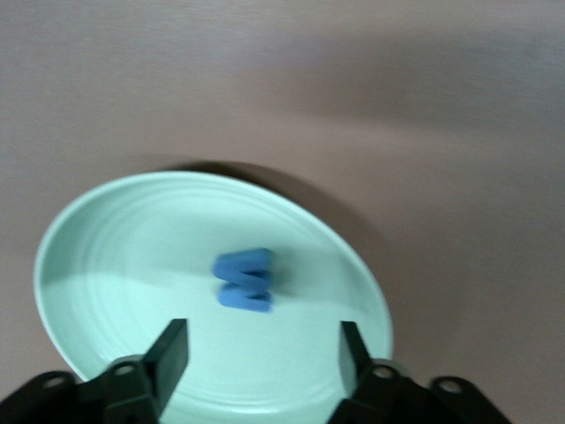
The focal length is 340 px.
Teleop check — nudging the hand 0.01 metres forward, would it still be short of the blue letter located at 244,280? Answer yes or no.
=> Yes
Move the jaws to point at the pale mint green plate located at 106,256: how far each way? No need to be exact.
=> Left: 0.09 metres and up: 0.04 metres
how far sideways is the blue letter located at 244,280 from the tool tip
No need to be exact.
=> Left: 0.01 metres
